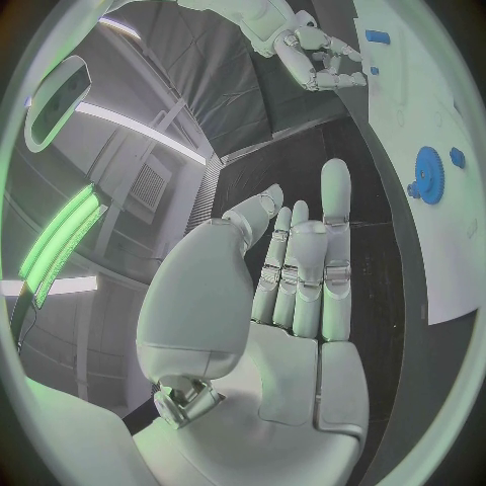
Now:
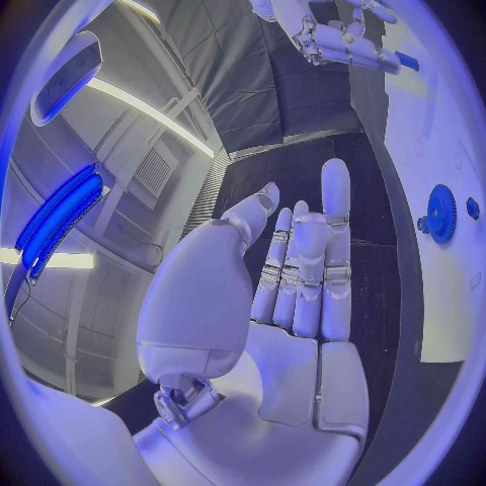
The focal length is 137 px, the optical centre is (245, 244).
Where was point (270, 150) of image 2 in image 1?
[261, 148]
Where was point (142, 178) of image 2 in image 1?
[137, 195]
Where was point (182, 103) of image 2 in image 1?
[170, 116]
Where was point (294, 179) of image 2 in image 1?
[286, 173]
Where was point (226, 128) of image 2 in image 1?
[215, 133]
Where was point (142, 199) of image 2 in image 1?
[139, 216]
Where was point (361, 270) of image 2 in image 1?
[362, 251]
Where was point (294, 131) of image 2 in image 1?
[282, 126]
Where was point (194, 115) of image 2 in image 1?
[183, 126]
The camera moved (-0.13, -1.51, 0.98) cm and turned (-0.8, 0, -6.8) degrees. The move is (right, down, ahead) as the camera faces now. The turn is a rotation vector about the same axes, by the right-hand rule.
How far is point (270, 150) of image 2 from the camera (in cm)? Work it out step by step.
Match in image 1: (261, 148)
Lens distortion: too large to triangulate
Estimated depth ≈ 110.5 cm
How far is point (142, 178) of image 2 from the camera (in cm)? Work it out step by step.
Match in image 1: (137, 195)
Lens distortion: too large to triangulate
Estimated depth ≈ 136.8 cm
